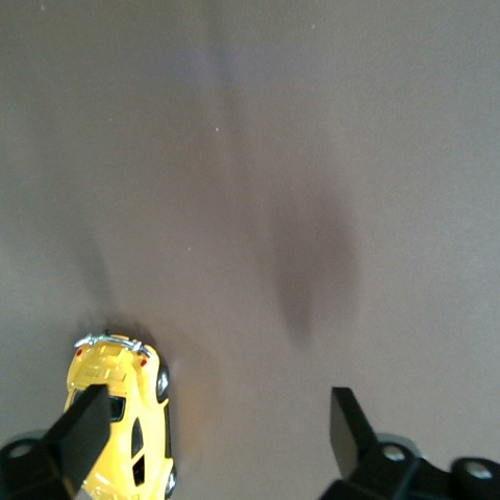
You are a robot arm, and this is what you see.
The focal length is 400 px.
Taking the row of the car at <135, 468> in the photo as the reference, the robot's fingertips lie above it.
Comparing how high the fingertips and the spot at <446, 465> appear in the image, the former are higher.
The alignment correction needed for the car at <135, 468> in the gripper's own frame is 0.045 m to the left and 0.051 m down.
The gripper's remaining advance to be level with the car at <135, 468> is 0.029 m.
